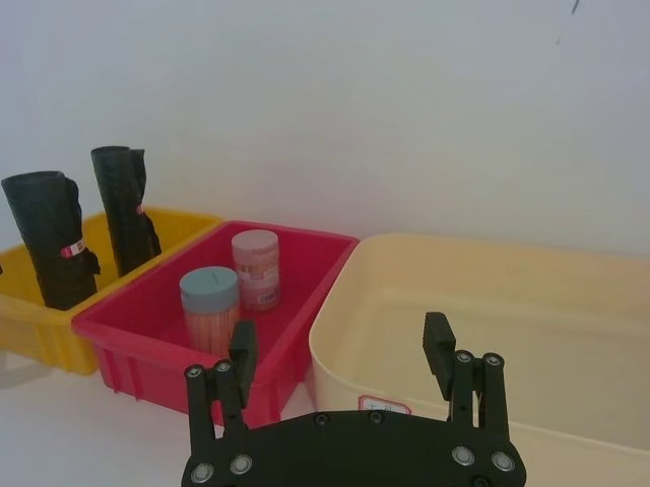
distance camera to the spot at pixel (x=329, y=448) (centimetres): 10.6
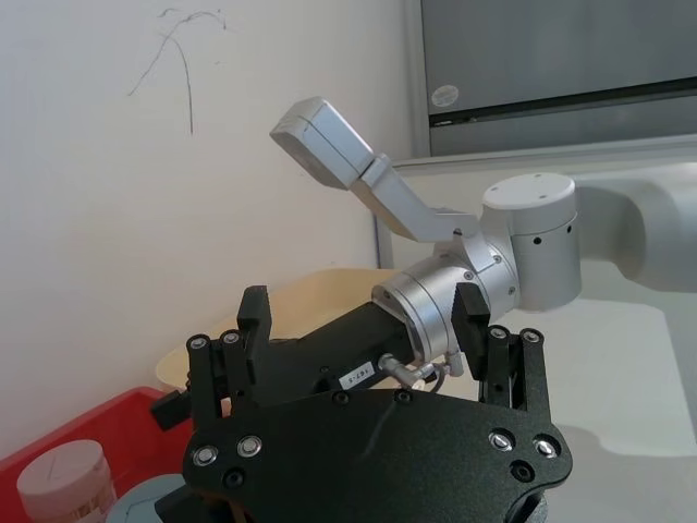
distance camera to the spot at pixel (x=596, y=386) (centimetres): 44.2
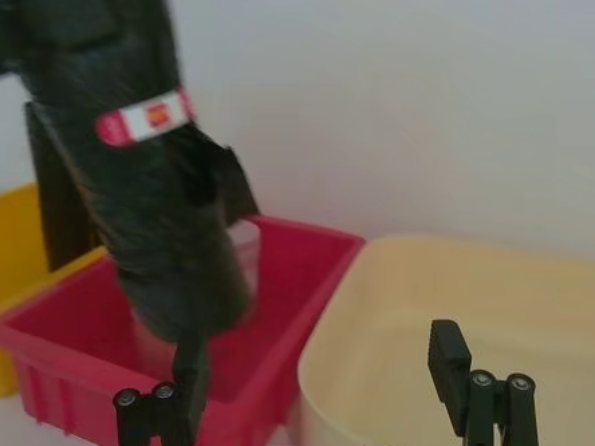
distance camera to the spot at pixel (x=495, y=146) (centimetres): 43.0
